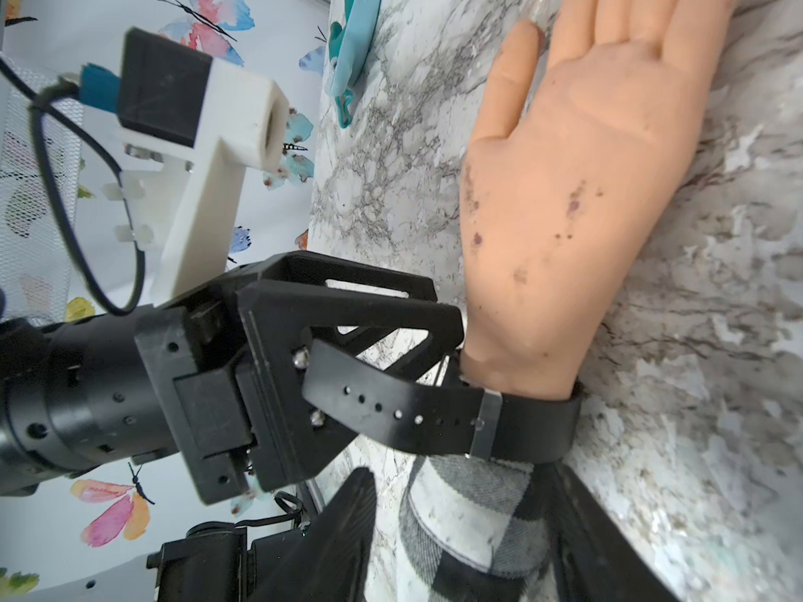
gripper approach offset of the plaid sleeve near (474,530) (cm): 0.6
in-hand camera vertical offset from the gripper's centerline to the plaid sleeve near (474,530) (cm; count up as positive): -2.8
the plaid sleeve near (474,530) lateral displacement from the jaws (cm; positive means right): +0.7
